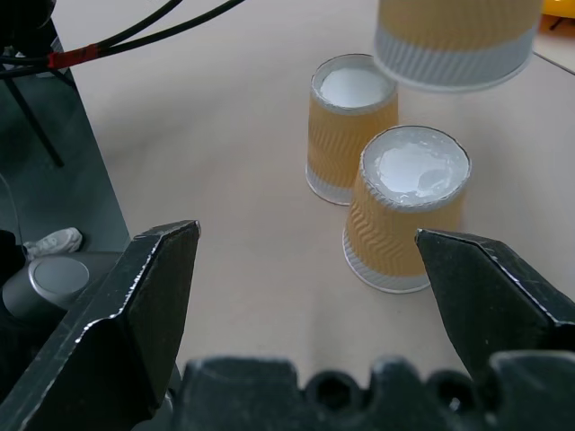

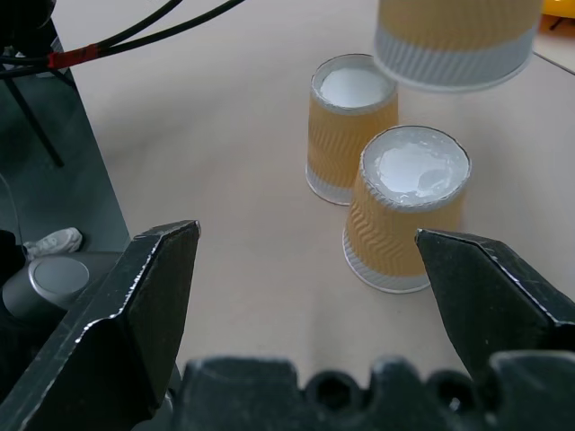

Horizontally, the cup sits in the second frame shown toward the right.
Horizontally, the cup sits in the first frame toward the right.
